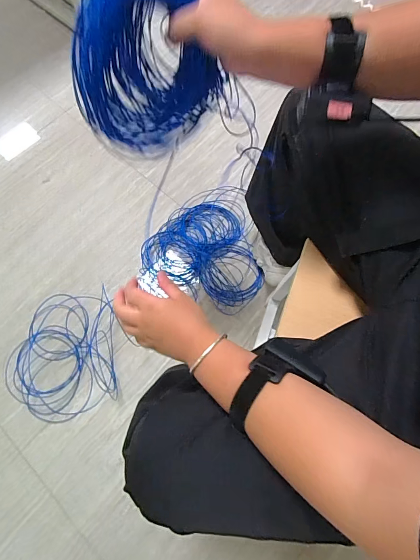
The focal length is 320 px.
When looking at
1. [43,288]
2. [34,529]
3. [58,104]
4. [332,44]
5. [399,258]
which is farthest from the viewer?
[58,104]

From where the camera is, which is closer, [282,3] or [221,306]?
[221,306]

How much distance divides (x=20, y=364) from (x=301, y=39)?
0.98 m

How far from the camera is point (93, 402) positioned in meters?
0.88

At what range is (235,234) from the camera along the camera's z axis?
1.02 meters

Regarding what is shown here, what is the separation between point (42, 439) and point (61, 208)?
69.6 centimetres

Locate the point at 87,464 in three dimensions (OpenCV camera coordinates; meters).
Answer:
(-0.324, 0.480, 0.865)

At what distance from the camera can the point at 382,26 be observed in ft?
0.97

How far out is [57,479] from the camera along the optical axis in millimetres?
850

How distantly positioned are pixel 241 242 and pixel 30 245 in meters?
0.69

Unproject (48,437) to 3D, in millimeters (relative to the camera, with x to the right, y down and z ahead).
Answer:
(-432, 414, 865)

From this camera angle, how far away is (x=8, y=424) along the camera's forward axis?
87.8cm

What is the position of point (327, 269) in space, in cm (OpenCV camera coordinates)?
(19.1, -2.0, 52.9)

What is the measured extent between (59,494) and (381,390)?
0.86 metres

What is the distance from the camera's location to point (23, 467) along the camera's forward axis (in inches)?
33.62

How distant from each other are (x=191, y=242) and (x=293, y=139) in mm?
544

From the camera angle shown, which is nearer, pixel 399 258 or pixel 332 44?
pixel 332 44

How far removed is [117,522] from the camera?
81.6cm

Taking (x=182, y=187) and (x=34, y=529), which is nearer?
(x=34, y=529)

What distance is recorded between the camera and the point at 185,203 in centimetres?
103.9

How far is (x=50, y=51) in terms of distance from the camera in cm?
137.8

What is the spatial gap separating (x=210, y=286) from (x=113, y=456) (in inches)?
20.63

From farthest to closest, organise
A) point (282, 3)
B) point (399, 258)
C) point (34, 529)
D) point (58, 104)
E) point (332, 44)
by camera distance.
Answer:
1. point (282, 3)
2. point (58, 104)
3. point (34, 529)
4. point (399, 258)
5. point (332, 44)
